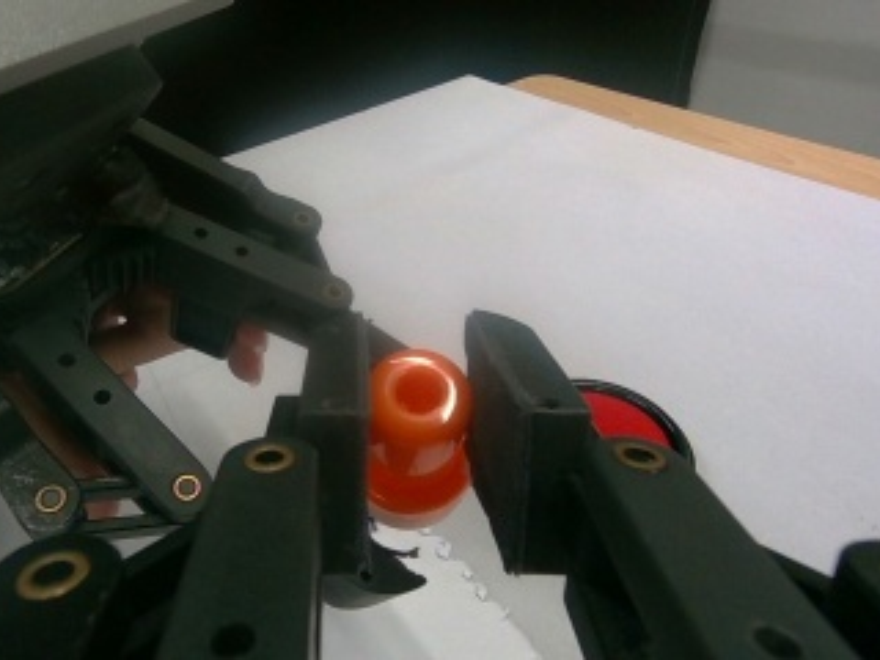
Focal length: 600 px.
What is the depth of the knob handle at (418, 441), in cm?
9.9
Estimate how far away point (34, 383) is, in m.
0.110
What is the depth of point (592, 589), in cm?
7.0
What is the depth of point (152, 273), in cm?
13.9
